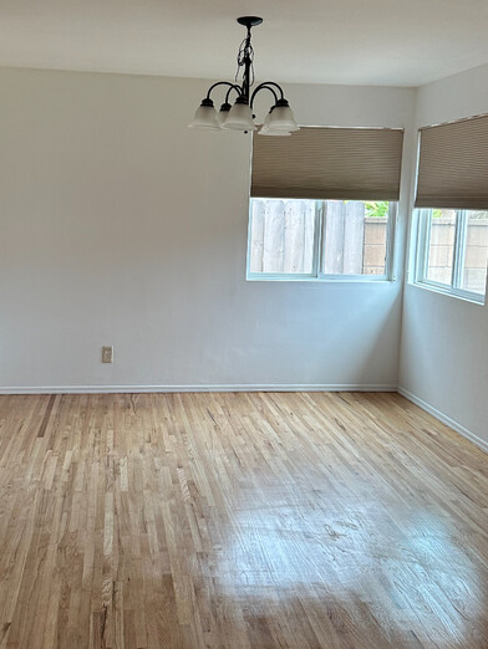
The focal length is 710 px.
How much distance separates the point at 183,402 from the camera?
18.4 ft

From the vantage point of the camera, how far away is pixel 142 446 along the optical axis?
15.0 feet

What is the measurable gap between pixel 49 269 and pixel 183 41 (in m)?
2.17

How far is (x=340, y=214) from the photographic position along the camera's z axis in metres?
5.96

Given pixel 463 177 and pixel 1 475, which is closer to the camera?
pixel 1 475

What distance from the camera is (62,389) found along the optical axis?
18.6 feet

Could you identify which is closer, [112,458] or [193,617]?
[193,617]

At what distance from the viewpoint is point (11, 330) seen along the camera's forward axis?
5537mm

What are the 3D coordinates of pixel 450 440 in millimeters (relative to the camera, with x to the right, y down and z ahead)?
(1407, 793, 4989)

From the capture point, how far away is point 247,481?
4092 millimetres

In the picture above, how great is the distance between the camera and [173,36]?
13.3ft

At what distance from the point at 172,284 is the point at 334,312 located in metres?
1.38

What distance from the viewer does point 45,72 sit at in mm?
5253

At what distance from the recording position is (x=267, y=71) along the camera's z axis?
17.0 ft

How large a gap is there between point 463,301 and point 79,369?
117 inches

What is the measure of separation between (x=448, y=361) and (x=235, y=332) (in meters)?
1.67

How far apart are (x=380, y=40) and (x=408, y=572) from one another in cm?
288

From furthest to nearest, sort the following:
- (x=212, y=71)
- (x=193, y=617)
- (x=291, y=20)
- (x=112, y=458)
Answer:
(x=212, y=71) → (x=112, y=458) → (x=291, y=20) → (x=193, y=617)

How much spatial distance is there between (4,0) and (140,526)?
2641 millimetres

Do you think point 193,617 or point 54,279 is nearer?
point 193,617

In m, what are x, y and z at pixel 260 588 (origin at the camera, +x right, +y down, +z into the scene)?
(0.06, 1.07, 2.92)

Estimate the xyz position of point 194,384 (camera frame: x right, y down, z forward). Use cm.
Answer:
(-41, 50, 588)

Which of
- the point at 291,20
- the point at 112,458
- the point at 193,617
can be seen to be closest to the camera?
the point at 193,617
